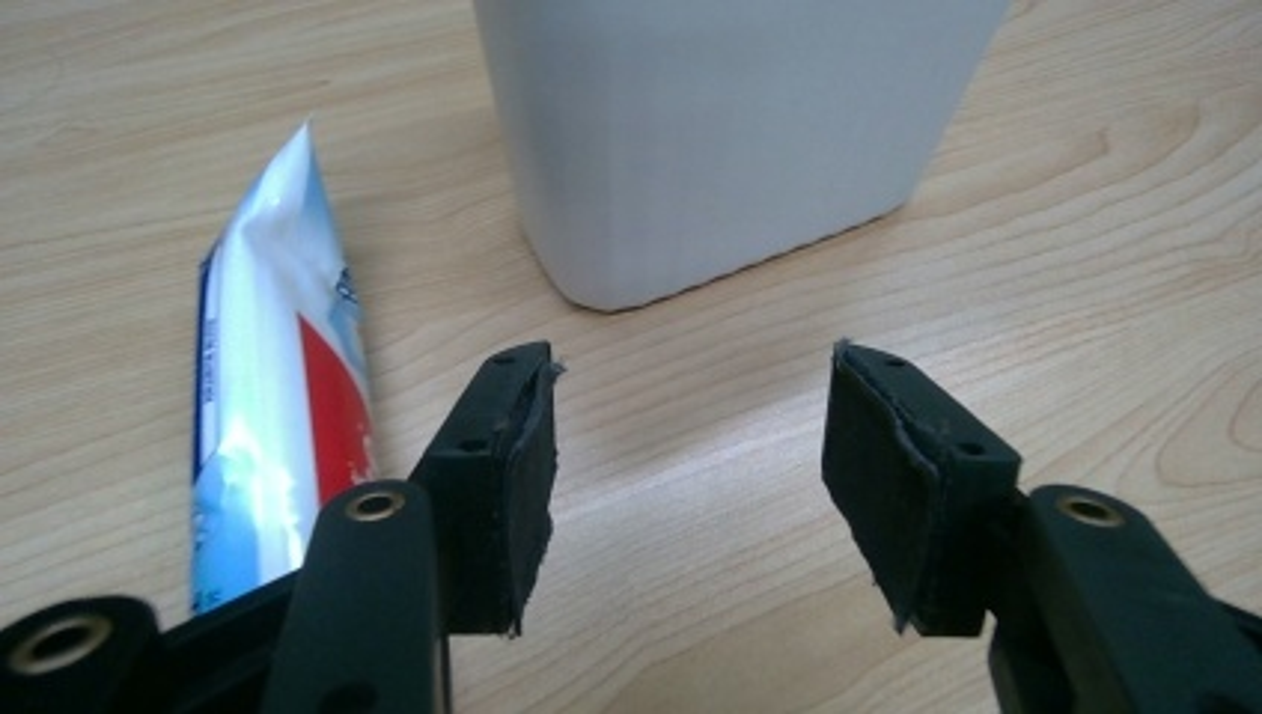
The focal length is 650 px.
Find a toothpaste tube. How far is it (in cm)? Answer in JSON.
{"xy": [281, 447], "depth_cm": 13.9}
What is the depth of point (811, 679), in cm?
15.1
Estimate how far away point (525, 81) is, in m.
0.150
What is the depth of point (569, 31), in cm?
12.9
